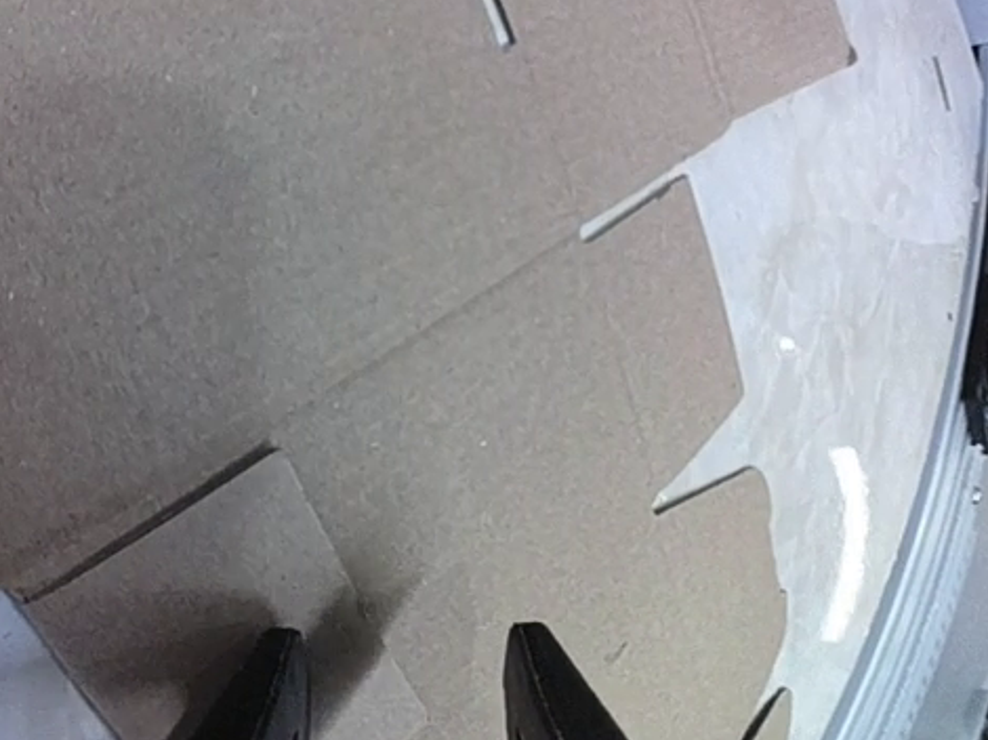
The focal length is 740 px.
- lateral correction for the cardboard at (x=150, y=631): Left
